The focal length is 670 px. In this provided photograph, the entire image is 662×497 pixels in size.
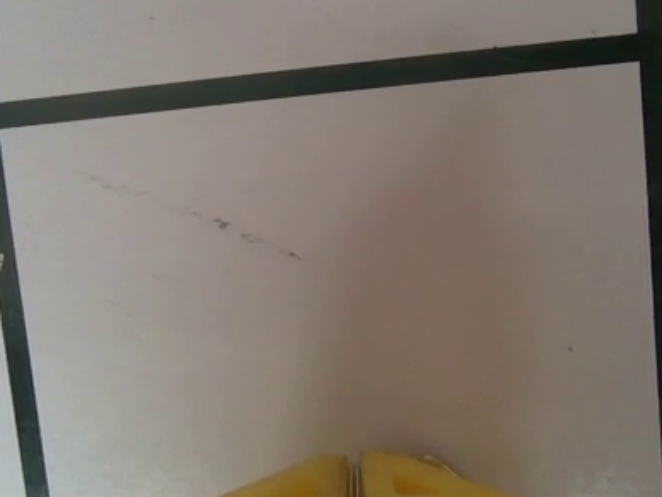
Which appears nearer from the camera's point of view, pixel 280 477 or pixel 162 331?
pixel 280 477

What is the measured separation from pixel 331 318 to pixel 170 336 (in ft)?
0.08

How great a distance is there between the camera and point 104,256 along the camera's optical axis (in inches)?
4.09

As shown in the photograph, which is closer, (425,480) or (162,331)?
(425,480)

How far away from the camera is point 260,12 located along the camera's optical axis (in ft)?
0.32

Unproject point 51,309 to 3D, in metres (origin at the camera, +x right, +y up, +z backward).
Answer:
(-0.044, -0.010, -0.105)

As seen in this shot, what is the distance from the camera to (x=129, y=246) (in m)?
0.10

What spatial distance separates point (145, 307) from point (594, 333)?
0.07 meters

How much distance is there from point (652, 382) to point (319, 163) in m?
0.06

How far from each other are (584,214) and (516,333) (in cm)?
2.0

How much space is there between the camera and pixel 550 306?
0.325ft

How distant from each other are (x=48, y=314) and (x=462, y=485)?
2.67 inches

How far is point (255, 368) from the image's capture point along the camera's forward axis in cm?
10.4

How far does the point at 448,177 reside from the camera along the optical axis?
0.10 m

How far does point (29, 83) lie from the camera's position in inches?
4.01

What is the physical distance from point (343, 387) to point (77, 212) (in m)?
0.05

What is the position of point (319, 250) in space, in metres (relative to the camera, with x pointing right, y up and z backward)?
(-0.002, 0.000, -0.101)

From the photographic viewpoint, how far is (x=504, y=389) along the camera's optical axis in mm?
101

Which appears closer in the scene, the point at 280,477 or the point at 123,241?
the point at 280,477

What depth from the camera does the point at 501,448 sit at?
102 mm

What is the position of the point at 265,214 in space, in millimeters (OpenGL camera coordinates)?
(-10, 5, -101)
